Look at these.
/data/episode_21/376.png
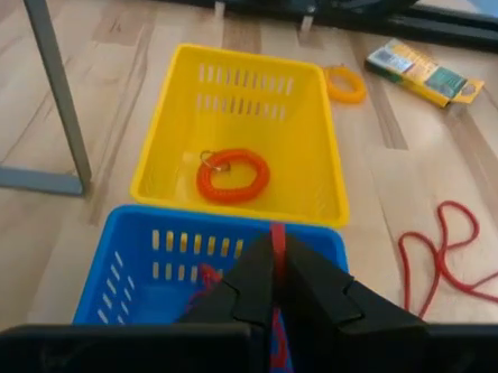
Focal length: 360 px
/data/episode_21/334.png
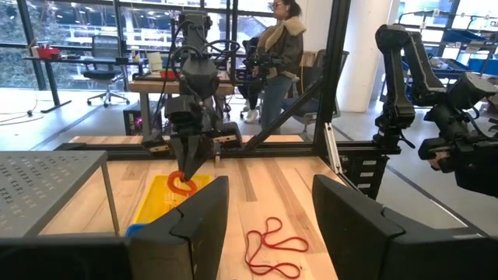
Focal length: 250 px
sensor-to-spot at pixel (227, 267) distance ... 37 cm
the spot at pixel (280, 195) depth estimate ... 56 cm
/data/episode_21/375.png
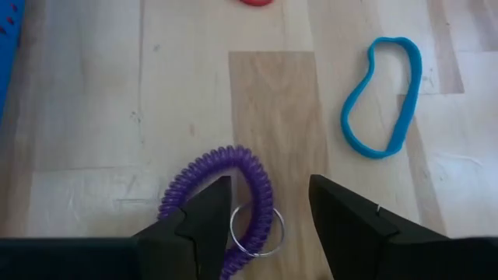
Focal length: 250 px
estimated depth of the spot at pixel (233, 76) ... 13 cm
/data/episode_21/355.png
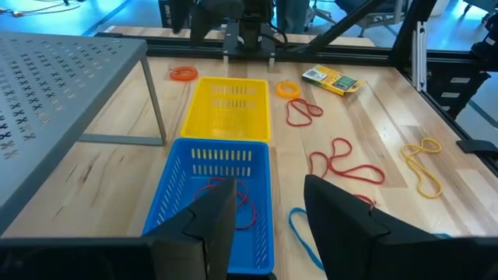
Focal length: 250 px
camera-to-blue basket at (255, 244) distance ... 27 cm
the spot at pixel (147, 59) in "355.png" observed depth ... 59 cm
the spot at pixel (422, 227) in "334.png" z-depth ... 6 cm
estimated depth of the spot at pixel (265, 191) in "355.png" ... 26 cm
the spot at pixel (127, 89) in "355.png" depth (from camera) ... 49 cm
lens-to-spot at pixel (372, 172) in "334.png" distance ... 81 cm
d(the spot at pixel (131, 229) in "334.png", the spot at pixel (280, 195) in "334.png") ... 31 cm
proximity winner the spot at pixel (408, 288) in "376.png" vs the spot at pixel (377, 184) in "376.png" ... the spot at pixel (408, 288) in "376.png"
